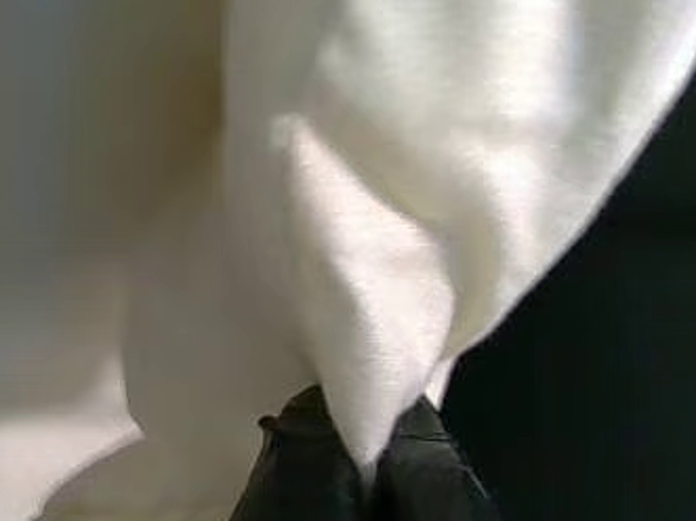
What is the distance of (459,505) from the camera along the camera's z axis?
74 mm

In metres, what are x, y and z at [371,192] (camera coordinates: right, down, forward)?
(0.002, -0.006, 0.073)

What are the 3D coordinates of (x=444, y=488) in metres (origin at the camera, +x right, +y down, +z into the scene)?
(0.008, 0.020, 0.074)

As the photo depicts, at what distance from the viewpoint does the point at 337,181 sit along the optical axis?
2.78 inches

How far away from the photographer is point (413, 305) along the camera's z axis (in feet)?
0.252

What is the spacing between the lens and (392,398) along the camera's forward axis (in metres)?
0.076

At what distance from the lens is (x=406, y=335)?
0.250 feet

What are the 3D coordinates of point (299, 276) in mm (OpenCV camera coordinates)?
(-4, 1, 74)

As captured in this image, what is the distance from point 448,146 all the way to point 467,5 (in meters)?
0.011

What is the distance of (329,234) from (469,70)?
1.7 centimetres

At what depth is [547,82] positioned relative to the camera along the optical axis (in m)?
0.073

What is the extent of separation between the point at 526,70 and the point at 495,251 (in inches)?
0.63

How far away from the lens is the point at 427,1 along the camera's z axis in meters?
0.067

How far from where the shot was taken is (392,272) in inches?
2.93

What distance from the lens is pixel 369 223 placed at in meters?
0.072
